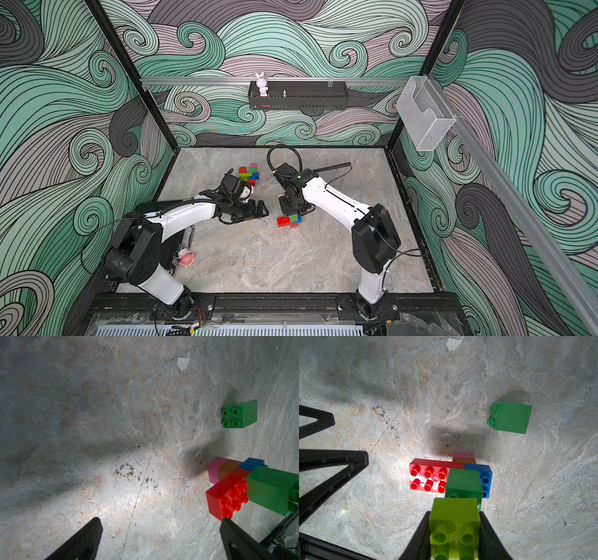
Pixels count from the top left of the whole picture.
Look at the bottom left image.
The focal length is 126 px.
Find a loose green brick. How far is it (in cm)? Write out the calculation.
Pixel: (238, 413)
Edges: (237, 404), (243, 427)
Apparent span = √((243 − 237)² + (427 − 404)²) = 24 px
Physical span ≈ 3.3 cm
Depth = focal length × physical span ÷ apparent span = 126 × 3.3 ÷ 24 = 17.3 cm
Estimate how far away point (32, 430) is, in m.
0.099
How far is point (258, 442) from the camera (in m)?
0.275
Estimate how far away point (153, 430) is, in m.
0.149
